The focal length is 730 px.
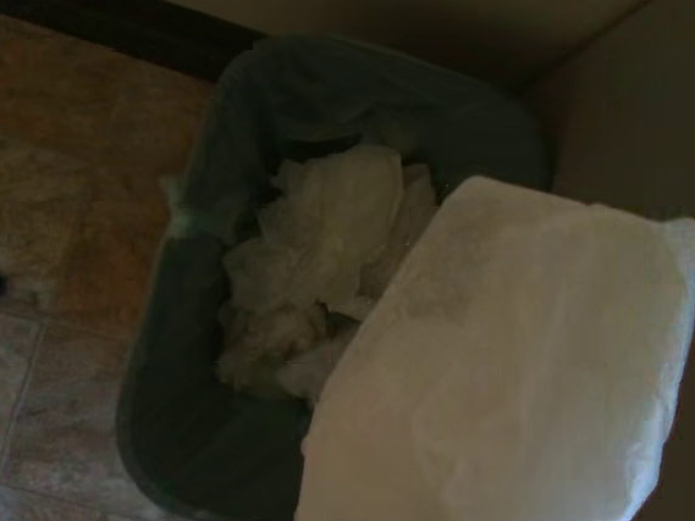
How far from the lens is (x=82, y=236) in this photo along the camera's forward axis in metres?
0.976

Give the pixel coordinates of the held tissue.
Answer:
[514,388]

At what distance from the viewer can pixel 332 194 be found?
76.2 cm

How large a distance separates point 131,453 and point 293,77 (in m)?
0.333

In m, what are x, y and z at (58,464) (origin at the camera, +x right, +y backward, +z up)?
(-0.375, -0.950, -0.265)

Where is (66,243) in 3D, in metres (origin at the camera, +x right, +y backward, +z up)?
(-0.372, -0.972, 0.023)

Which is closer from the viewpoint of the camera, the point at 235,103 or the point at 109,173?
the point at 235,103

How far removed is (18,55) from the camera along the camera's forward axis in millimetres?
975

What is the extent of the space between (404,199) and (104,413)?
503mm

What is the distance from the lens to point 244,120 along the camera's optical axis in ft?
2.103

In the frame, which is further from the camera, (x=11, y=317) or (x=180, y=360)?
(x=11, y=317)

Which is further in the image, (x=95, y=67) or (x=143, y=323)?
(x=95, y=67)

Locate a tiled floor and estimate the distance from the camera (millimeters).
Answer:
(14, 216), 965 millimeters

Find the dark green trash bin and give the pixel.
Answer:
[174,339]

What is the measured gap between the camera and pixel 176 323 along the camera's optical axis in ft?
2.078

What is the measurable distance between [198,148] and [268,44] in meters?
0.103

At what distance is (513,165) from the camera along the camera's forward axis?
650 millimetres

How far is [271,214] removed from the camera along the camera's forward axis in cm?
76.8

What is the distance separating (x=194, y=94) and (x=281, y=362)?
42.0 cm

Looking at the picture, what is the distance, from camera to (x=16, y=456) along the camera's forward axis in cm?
94.6
